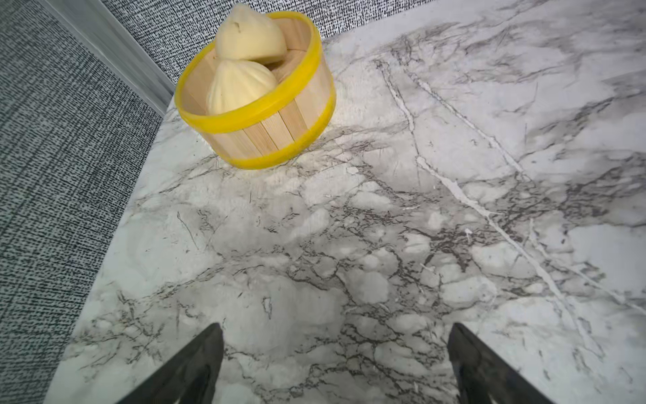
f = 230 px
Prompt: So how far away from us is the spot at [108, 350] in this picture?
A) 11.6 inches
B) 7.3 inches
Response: B

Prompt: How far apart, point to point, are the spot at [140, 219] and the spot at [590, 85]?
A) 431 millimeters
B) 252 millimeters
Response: A

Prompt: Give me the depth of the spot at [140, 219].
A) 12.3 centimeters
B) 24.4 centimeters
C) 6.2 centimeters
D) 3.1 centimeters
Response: B

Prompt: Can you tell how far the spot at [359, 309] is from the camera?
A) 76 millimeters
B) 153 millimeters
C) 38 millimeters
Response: B

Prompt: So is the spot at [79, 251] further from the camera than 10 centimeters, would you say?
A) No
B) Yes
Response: B

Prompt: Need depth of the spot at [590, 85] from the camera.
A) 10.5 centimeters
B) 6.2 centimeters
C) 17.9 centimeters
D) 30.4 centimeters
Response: C

